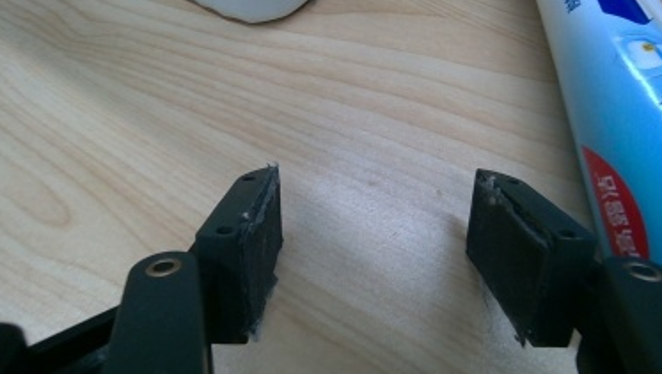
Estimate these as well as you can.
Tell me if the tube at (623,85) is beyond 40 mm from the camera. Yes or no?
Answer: Yes.
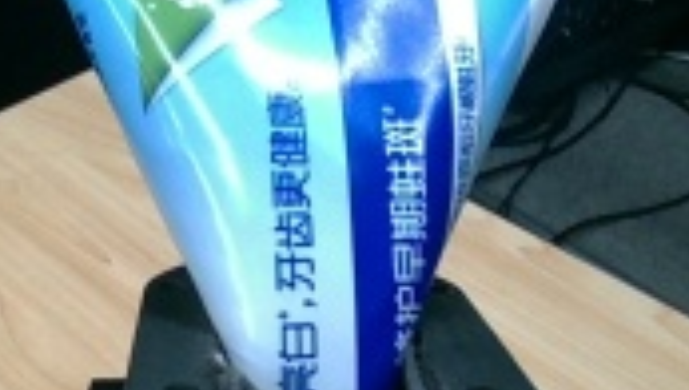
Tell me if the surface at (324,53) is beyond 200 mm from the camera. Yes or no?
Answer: No.
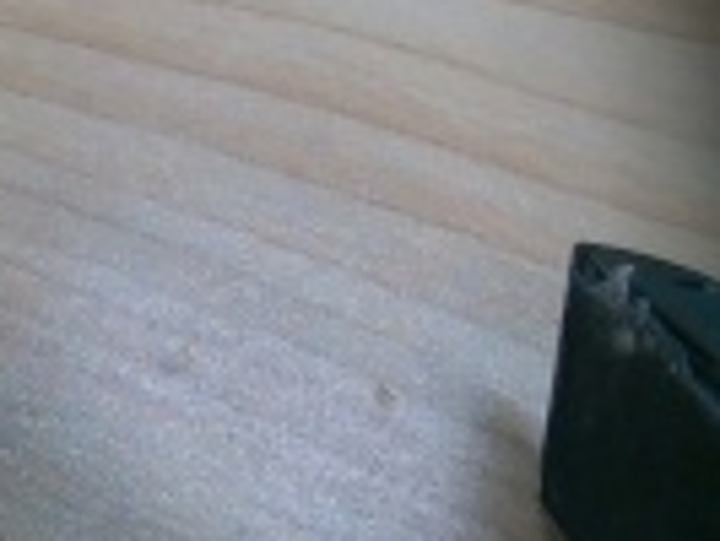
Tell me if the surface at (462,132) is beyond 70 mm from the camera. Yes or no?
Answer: Yes.
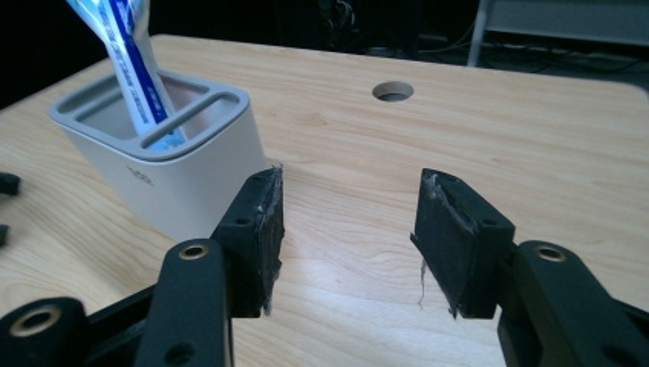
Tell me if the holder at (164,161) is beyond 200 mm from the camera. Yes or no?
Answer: No.
